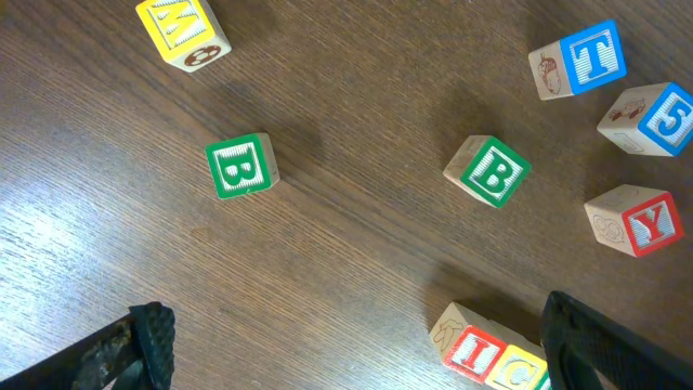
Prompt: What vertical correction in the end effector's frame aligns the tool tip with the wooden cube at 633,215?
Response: down 25 millimeters

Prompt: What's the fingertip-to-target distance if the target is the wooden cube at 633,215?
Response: 197 millimeters

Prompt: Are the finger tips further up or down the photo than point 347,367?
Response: up

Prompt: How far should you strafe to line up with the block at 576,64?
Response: right 123 millimeters

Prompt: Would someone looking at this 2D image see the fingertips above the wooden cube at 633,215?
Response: no

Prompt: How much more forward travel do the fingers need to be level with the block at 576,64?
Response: 126 millimeters

